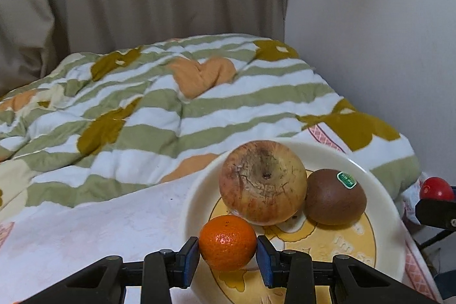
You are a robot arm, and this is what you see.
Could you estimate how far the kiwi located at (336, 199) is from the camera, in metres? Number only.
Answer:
0.196
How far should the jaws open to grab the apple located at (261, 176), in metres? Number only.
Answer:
0.071
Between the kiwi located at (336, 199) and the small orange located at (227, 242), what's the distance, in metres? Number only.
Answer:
0.113
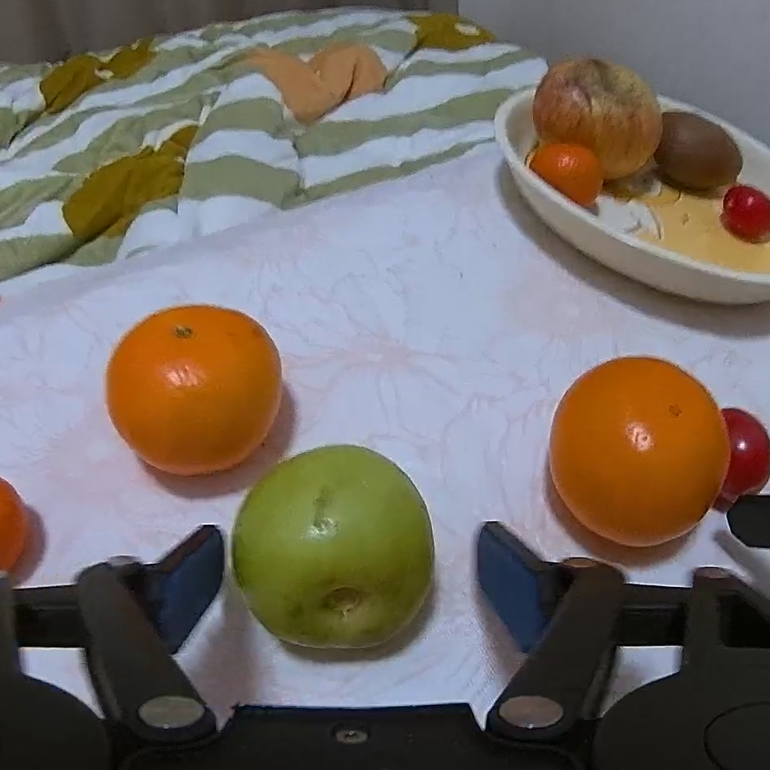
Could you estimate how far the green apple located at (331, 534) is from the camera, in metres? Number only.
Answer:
0.138
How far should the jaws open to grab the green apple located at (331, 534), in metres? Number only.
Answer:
0.050
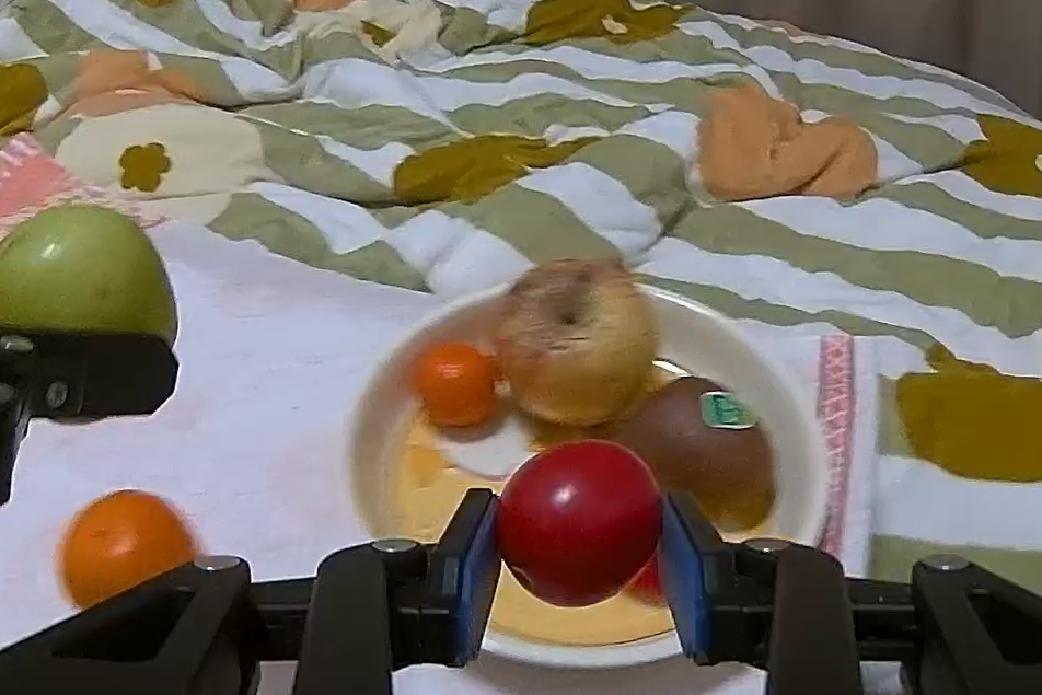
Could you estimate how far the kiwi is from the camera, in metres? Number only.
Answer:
0.322
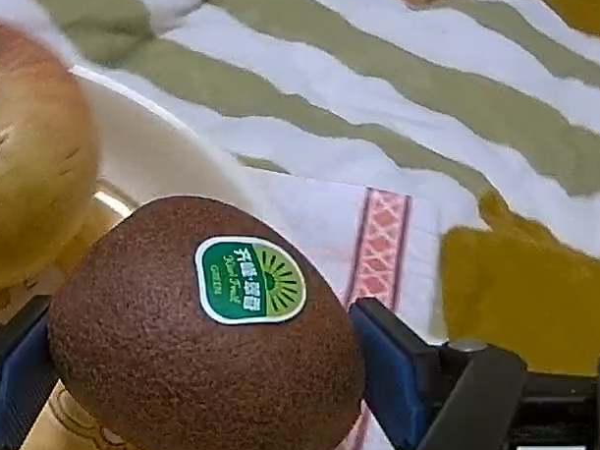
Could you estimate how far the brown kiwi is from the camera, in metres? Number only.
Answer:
0.112
